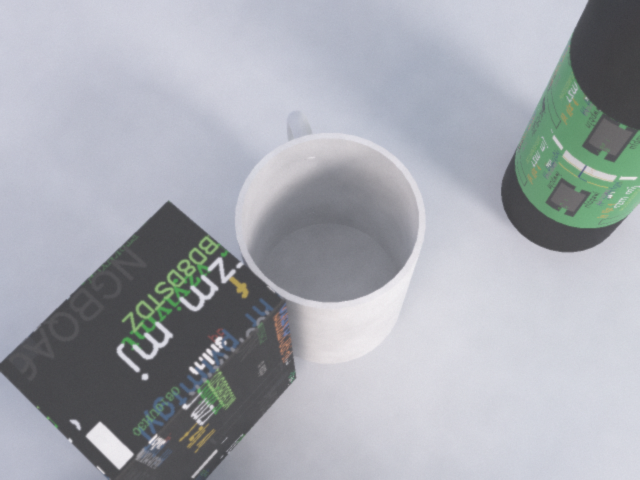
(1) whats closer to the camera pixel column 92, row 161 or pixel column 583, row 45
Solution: It's pixel column 583, row 45.
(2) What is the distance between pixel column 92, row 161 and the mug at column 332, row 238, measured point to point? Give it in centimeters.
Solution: Approximately 16.2 cm.
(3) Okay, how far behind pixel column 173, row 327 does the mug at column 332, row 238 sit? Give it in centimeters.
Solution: 17.7 cm farther.
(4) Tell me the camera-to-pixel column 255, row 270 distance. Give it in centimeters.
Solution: About 36.8 cm.
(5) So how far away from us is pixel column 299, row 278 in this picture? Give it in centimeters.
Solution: Looks like 48.2 cm.
